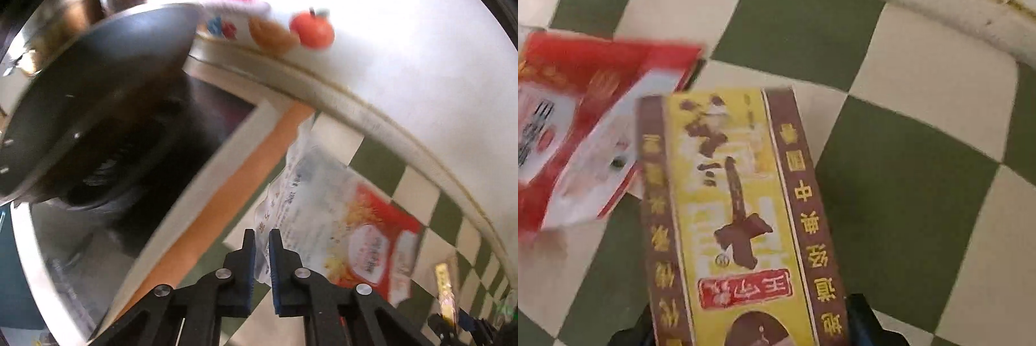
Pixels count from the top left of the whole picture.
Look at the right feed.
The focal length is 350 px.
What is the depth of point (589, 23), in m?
0.18
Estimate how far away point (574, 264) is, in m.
0.15
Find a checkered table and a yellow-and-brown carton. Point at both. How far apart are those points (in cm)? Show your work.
Checkered table: at (958, 233), depth ≈ 12.9 cm
Yellow-and-brown carton: at (749, 278), depth ≈ 9.9 cm
Gap in the image plane ≈ 8.7 cm
Depth gap = 12.9 - 9.9 = 3.0 cm
Straight-line distance = √(gap in the image plane² + depth gap²) = √(8.7² + 3.0²) = 9.2 cm
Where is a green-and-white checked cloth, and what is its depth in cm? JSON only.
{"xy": [958, 176], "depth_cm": 13.4}
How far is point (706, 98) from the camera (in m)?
0.11
